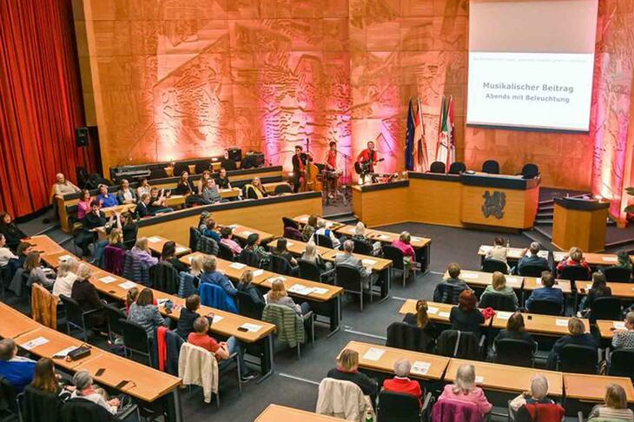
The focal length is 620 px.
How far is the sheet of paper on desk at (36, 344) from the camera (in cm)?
707.0
